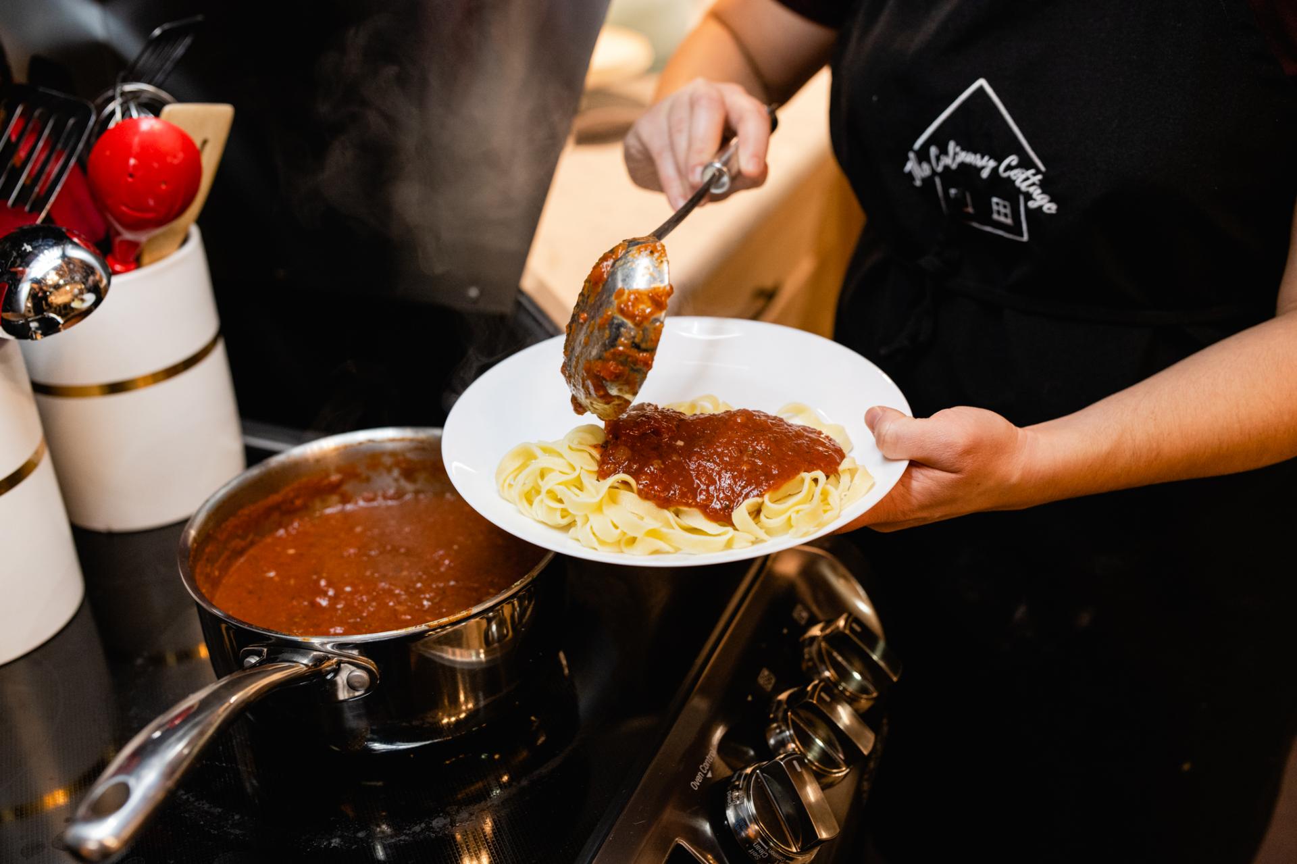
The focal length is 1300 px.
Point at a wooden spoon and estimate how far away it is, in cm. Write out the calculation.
Position in the image: (211, 149)
Endpoints: (165, 257), (213, 103)
Span in pixels = sqrt((213 - 165)^2 + (257 - 103)^2) = 161 px
Real span: about 9.2 cm
Distance from the camera = focal length * real span / span in pixels = 1300 * 9.2 / 161 = 74.3 cm
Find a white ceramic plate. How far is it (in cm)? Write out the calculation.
Position in the image: (671, 380)
Endpoints: (441, 442), (892, 384)
Span in pixels = sqrt((892 - 441)^2 + (442 - 384)^2) = 455 px
Real span: about 26.5 cm
Distance from the camera = focal length * real span / span in pixels = 1300 * 26.5 / 455 = 75.7 cm
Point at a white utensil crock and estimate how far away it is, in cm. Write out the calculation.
Position in the image: (140, 400)
Endpoints: (119, 529), (190, 228)
Span in pixels = sqrt((190 - 119)^2 + (529 - 228)^2) = 309 px
Real span: about 17.6 cm
Distance from the camera = focal length * real span / span in pixels = 1300 * 17.6 / 309 = 74.0 cm
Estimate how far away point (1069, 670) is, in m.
0.853
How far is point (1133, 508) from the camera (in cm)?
80.7
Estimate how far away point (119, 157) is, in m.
0.681
